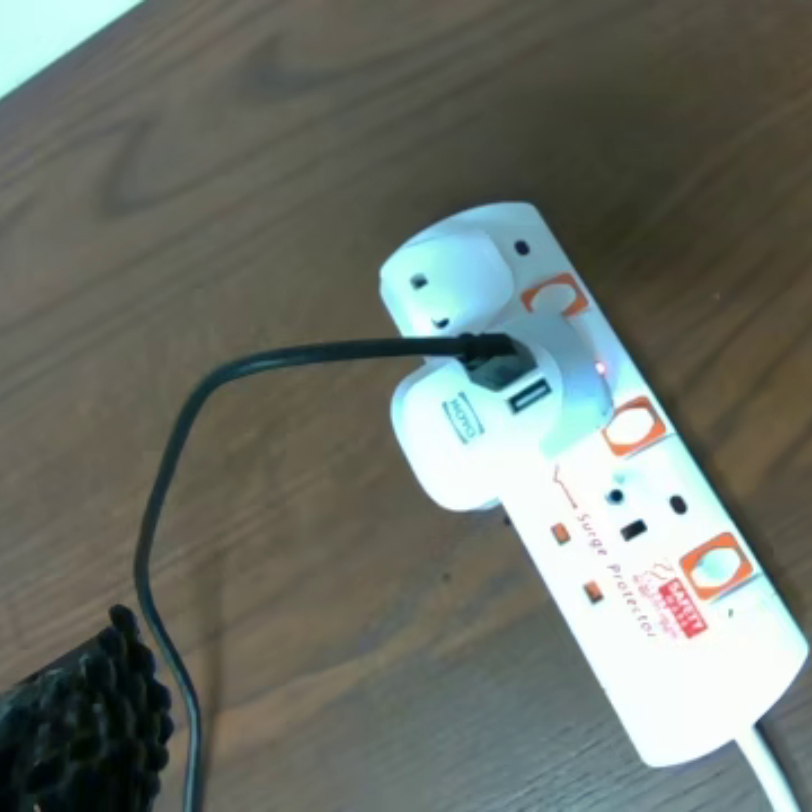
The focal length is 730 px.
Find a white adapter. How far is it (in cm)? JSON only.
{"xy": [535, 436], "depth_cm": 22.5}
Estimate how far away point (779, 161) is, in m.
0.282
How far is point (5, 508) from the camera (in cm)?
33.4
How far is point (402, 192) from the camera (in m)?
0.316
